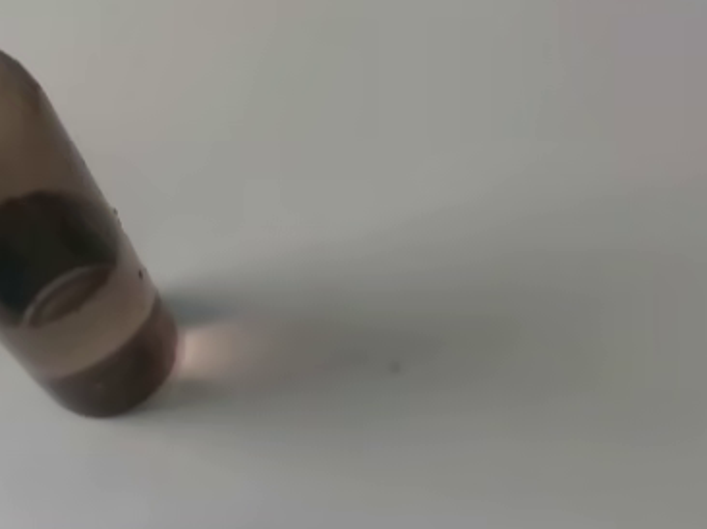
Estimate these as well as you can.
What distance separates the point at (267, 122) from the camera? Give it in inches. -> about 22.9 inches
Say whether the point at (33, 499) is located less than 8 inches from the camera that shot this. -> no
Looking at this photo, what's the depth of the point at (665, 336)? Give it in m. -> about 0.490 metres
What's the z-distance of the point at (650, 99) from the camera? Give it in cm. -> about 55.6 centimetres
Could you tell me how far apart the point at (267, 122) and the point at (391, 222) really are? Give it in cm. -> about 8.9 centimetres
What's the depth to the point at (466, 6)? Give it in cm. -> about 60.4 centimetres
